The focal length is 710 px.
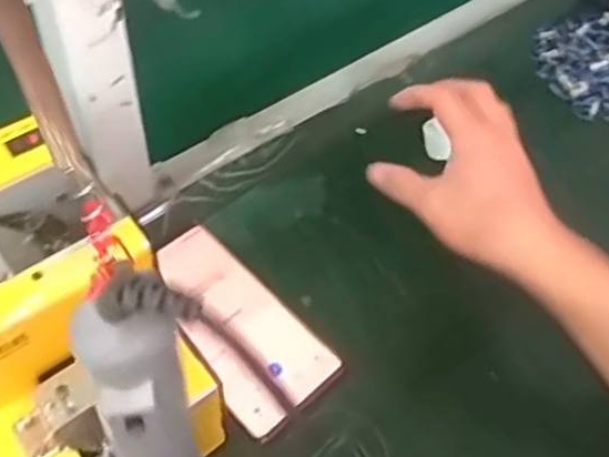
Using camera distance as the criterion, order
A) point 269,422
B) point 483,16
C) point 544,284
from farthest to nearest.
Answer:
point 483,16
point 269,422
point 544,284

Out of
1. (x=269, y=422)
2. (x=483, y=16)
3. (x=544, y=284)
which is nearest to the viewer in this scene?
(x=544, y=284)

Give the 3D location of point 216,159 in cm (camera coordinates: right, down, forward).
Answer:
(-7.3, -5.9, 59.0)

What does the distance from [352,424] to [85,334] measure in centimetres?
27.0

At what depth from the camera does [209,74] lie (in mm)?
1287

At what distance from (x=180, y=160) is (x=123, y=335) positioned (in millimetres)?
378

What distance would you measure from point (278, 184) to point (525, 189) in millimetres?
218

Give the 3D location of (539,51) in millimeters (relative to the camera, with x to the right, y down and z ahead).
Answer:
(239, -180, 691)

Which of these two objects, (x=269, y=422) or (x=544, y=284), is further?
(x=269, y=422)

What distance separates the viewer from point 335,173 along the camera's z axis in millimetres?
589

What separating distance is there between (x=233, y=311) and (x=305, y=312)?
0.166ft

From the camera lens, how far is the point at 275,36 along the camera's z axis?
1280mm

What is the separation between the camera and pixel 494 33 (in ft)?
2.268

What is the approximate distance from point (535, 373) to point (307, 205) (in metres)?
0.209

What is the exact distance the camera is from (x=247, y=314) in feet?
1.653

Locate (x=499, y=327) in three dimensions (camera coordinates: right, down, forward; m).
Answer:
(0.137, 0.068, 0.506)

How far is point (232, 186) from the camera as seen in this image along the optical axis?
57.3 centimetres

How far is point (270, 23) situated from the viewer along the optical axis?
4.181 ft

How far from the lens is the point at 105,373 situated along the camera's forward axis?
230 millimetres

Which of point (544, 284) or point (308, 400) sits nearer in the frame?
point (544, 284)

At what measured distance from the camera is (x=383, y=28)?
125.9 centimetres

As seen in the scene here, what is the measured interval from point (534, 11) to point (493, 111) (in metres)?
0.319
